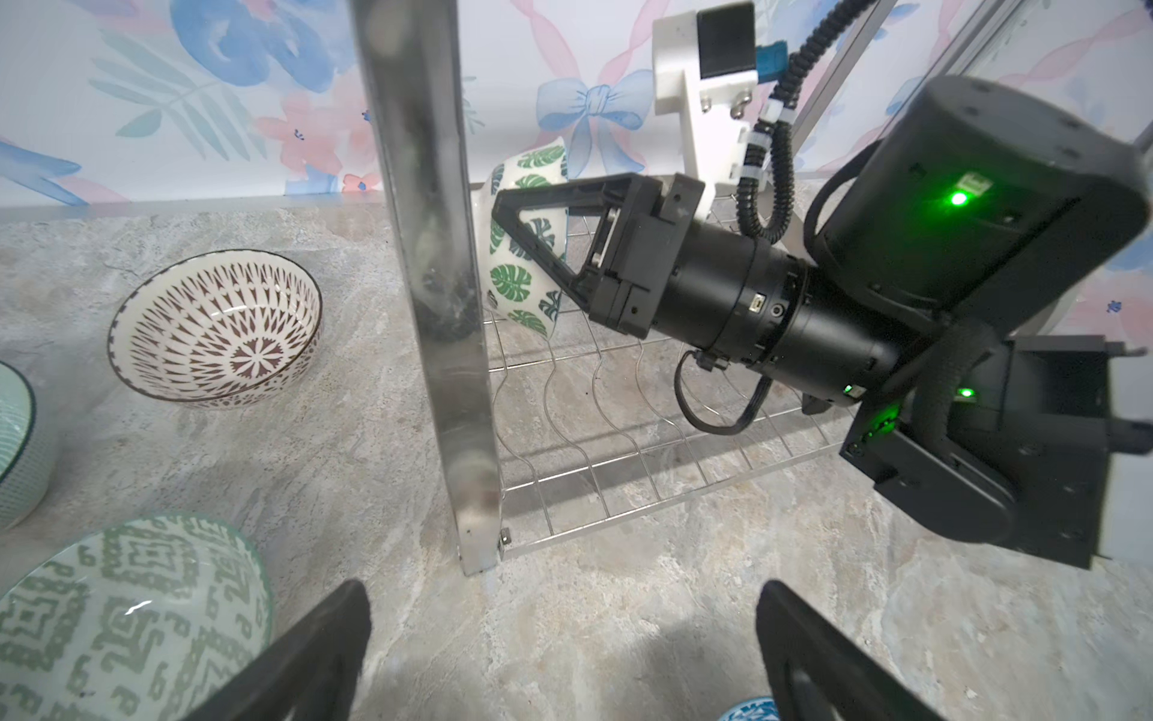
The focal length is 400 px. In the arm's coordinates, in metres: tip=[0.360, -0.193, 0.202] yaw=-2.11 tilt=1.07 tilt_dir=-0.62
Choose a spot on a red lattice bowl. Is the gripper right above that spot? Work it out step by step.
Red lattice bowl: at (214, 334)
Spot straight below the gripper: (514, 643)
Offset right in the image: about -0.232 m
Offset up in the image: about 0.176 m
Image right, in the arm's axes = (cos(yaw), sin(yaw)) = (cos(-2.11), sin(-2.11)) = (-0.513, -0.858)
Image up, in the arm's axes = (-sin(yaw), cos(yaw)) = (0.858, -0.513)
Move = offset right * image right + offset up * image up = -0.232 * (-0.513, -0.858) + 0.176 * (0.858, -0.513) = (0.270, 0.109) m
Target = tip + move = (0.360, -0.193) + (0.270, 0.109) = (0.630, -0.084) m
Length of the move = sqrt(0.270^2 + 0.109^2) = 0.291 m
Lined up (within 0.02 m)? 0.291 >= 0.02, so no
